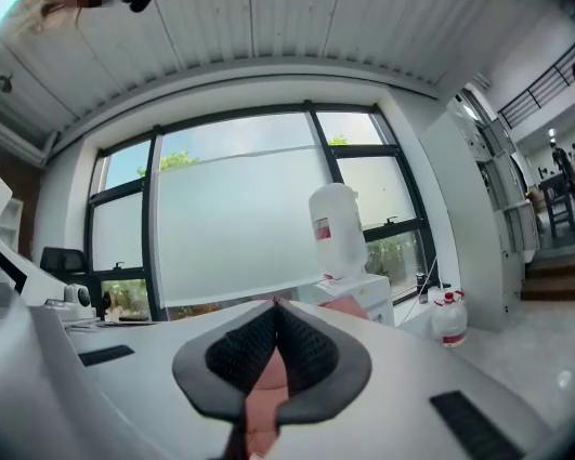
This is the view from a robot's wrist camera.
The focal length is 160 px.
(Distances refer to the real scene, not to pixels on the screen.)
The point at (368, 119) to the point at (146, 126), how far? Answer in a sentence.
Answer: They're about 2.67m apart.
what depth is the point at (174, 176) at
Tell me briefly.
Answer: Looks like 1.34m.
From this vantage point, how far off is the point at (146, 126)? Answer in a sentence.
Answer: It's 1.27m away.
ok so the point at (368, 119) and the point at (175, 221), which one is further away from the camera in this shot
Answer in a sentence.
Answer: The point at (368, 119) sits farther back.
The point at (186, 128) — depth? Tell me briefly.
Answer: 1.43m.
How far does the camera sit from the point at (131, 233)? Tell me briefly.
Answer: Looks like 1.17m.
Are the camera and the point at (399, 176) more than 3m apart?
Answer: no
